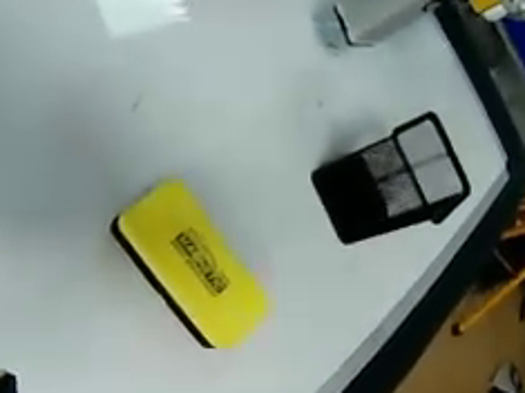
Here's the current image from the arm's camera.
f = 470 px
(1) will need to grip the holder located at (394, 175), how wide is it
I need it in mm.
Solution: That'd be about 69 mm.
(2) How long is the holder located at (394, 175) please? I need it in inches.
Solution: Around 4.9 in long.
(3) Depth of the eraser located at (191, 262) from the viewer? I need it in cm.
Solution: Depth: 28.7 cm.
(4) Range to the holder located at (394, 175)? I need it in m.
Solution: 0.350 m or so.
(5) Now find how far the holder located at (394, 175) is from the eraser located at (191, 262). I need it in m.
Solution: Estimated: 0.164 m.
